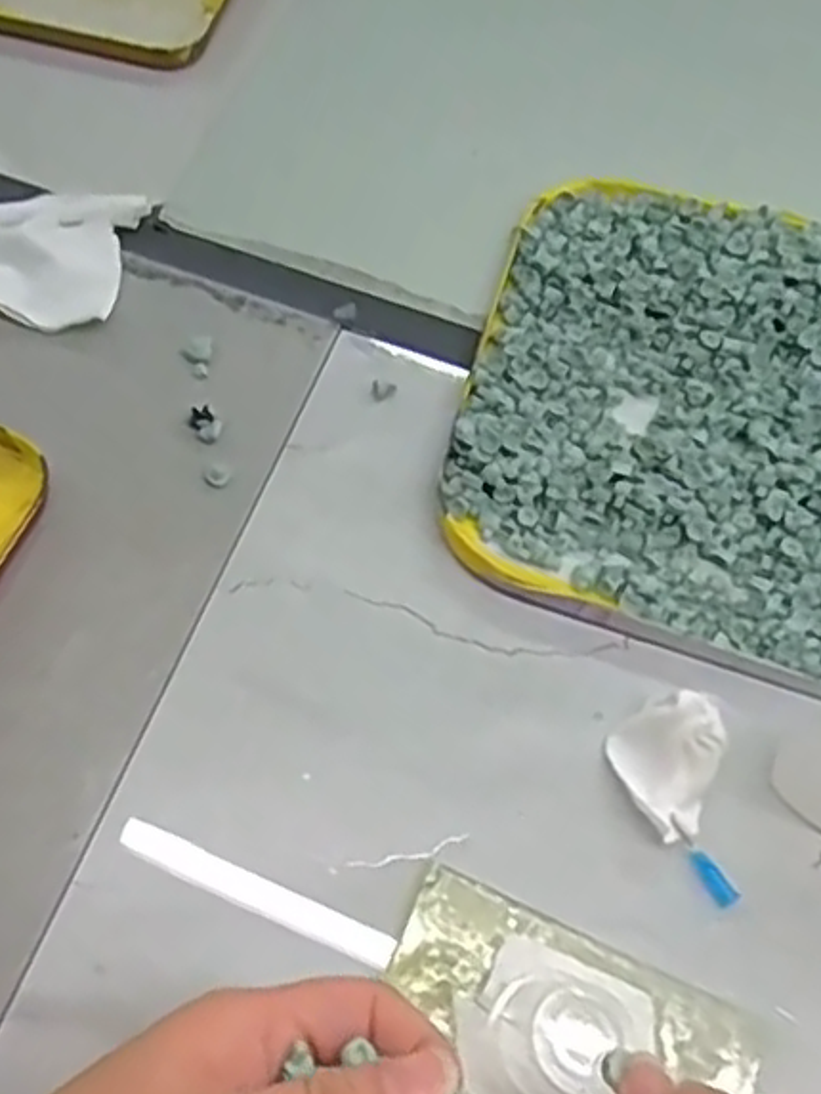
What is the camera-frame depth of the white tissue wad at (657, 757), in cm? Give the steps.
Edge pixels: (614, 727), (695, 840)
True size across the view ≈ 4.5 cm
Apparent size = √((695 - 614)² + (840 - 727)²) = 139 px
Focal length ≈ 1060 px
Depth = focal length · true size / apparent size = 1060 · 4.5 / 139 = 34.3 cm
